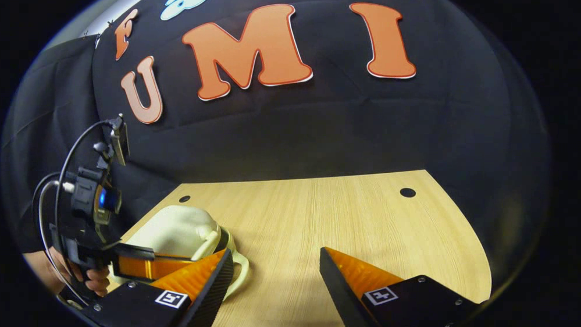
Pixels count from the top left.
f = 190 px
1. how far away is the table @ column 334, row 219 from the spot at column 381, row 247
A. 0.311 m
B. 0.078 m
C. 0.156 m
C. 0.156 m
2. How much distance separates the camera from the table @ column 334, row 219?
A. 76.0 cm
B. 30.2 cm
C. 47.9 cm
C. 47.9 cm
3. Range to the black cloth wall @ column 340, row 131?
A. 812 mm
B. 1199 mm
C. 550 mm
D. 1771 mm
C. 550 mm
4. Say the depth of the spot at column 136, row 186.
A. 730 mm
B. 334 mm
A. 730 mm
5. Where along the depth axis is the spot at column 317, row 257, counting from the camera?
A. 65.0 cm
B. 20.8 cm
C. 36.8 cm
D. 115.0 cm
C. 36.8 cm
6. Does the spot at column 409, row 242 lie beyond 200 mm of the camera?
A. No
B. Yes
B. Yes
